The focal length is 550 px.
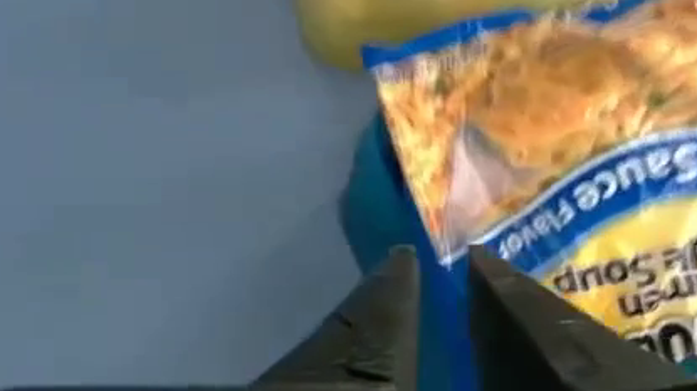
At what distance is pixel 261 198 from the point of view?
0.220m

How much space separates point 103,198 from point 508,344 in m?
0.168

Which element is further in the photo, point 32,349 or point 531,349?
point 32,349

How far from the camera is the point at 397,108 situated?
0.151 meters

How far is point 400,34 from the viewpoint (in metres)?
0.224

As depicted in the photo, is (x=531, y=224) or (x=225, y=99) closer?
(x=531, y=224)

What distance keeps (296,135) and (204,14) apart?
6.6 centimetres

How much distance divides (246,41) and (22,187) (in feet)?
0.336

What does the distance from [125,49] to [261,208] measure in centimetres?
8.3

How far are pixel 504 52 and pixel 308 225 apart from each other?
108mm

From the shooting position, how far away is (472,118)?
0.494ft

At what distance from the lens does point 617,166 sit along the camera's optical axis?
14.2cm

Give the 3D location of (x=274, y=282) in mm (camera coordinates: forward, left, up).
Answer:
(211, 27, -33)

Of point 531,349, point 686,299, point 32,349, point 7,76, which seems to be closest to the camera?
point 531,349

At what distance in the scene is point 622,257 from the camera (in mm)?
142

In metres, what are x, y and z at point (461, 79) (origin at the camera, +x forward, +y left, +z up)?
(0.150, -0.032, 0.032)

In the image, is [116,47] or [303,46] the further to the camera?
[303,46]

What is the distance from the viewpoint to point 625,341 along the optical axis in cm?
6.6

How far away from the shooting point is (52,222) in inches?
7.70

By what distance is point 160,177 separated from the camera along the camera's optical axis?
211 millimetres

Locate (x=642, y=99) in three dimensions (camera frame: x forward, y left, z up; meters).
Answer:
(0.140, -0.079, 0.026)

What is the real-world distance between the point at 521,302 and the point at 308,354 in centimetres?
3.2

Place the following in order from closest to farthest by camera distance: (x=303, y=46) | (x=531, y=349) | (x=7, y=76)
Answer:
(x=531, y=349) < (x=7, y=76) < (x=303, y=46)
